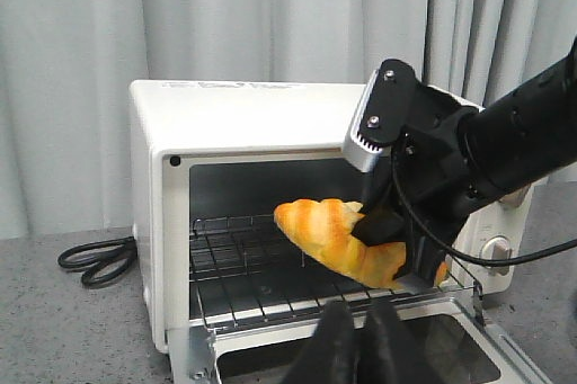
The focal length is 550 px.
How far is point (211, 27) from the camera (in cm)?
65.9
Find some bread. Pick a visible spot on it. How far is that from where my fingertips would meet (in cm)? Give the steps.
Where the fingertips would meet: at (359, 340), depth ≈ 11.6 cm
Bread: at (319, 226), depth ≈ 45.2 cm
Forward = object depth - fingertip depth = 45.2 - 11.6 = 33.6 cm
Right of the fingertips ≈ -3.4 cm
Down from the fingertips ≈ 0.3 cm
Total distance = √(forward² + right² + down²) = √(33.6² + (-3.4)² + 0.3²) = 33.8 cm
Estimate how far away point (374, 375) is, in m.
0.084
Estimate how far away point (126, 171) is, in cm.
65.9
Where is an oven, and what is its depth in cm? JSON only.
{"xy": [227, 151], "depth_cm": 40.0}
